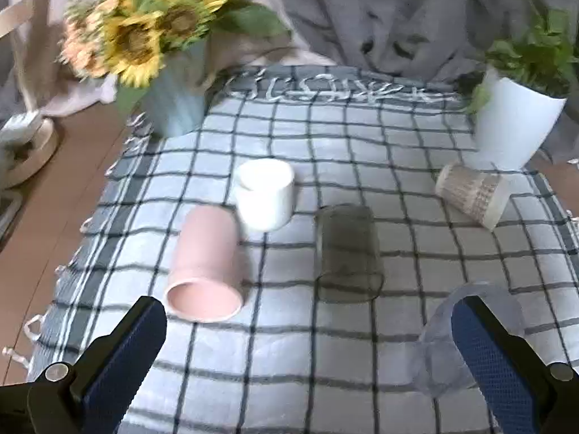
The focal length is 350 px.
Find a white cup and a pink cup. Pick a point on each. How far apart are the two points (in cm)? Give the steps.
White cup: at (263, 187), depth ≈ 39.5 cm
Pink cup: at (204, 279), depth ≈ 28.3 cm
Offset across the image ≈ 9.1 cm
Depth offset = 39.5 - 28.3 = 11.2 cm
Straight-line distance = √(offset across the image² + depth offset²) = √(9.1² + 11.2²) = 14.4 cm
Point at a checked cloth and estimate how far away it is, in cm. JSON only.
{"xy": [295, 394], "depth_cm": 28.2}
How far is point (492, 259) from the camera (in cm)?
39.0
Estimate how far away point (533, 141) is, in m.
0.464
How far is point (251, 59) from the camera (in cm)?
61.3
